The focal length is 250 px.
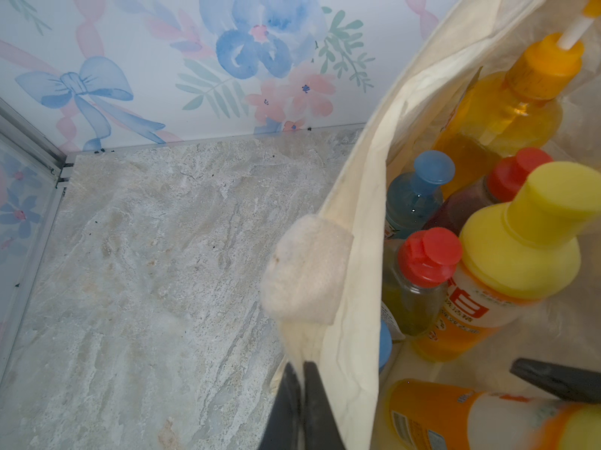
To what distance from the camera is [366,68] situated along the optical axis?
1.281ft

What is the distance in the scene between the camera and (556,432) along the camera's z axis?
0.298 feet

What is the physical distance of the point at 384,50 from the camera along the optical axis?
37.2cm

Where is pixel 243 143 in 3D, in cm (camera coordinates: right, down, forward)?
(-9.7, -12.9, 43.3)

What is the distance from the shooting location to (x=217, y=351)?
0.298 meters

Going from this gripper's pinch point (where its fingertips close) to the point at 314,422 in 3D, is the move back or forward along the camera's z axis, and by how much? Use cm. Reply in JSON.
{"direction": "back", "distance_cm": 3.0}

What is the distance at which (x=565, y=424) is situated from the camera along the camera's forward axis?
90 millimetres

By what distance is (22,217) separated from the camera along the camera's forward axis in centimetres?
40.2

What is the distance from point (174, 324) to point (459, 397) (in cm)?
30.1

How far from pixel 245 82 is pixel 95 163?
0.918ft

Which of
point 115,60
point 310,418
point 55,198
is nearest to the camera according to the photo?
point 310,418

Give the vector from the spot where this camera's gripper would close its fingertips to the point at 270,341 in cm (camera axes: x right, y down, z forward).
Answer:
(-3.6, 8.0, 20.7)

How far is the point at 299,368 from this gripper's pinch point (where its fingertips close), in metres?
0.012

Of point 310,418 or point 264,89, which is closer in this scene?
point 310,418

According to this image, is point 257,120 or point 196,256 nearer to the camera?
point 196,256

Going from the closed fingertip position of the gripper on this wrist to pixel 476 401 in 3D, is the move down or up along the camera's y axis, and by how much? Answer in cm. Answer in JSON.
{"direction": "down", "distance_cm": 3.7}

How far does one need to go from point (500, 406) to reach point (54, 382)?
42.5cm

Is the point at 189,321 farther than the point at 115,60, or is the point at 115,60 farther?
the point at 115,60

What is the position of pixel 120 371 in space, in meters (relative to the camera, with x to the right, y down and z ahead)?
(-0.209, 0.160, 0.292)

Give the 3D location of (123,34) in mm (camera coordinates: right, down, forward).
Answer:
(-219, -222, 318)

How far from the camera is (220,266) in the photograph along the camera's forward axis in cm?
34.2

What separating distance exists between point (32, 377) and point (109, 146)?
342mm

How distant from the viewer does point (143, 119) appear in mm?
417

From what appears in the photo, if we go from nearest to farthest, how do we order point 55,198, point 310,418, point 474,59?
1. point 310,418
2. point 474,59
3. point 55,198

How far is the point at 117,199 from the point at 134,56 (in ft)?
0.626

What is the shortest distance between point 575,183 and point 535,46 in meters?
0.127

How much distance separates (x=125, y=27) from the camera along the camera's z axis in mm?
313
